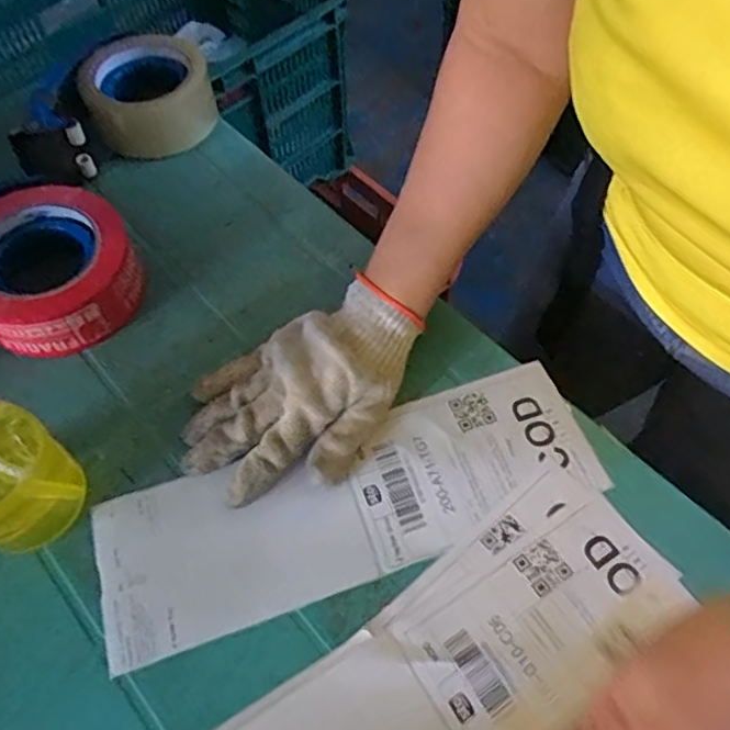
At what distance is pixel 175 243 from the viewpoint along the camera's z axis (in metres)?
0.513

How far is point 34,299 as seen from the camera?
427mm

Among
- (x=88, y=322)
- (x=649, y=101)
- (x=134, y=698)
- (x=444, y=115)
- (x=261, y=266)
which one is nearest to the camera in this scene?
(x=649, y=101)

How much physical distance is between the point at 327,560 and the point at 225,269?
0.239 metres

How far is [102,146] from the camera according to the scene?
21.15 inches

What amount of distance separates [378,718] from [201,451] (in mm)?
180

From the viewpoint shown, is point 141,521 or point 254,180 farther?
point 254,180

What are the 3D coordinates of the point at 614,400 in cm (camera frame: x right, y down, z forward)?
(25.5, 3.6, 65.7)

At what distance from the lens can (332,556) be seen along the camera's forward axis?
388mm

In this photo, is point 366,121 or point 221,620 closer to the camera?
point 221,620

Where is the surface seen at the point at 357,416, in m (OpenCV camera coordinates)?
(-0.004, 0.032, 0.405)

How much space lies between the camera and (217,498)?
40.8 centimetres

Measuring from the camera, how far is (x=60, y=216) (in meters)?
0.469

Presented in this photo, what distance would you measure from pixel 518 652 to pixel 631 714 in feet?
0.417

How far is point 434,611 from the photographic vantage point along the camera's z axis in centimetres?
36.5

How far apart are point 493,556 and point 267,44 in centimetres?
72.8

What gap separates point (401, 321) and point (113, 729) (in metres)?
0.272

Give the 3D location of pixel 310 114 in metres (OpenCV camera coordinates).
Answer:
(-0.081, -0.373, 0.972)

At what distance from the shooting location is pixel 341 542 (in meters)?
0.392

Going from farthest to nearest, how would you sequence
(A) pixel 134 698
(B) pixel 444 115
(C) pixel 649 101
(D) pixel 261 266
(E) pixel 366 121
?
(E) pixel 366 121, (D) pixel 261 266, (B) pixel 444 115, (A) pixel 134 698, (C) pixel 649 101

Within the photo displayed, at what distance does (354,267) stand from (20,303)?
0.226 meters

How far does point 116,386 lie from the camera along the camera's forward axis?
45.1 cm

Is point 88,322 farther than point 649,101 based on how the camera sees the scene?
Yes
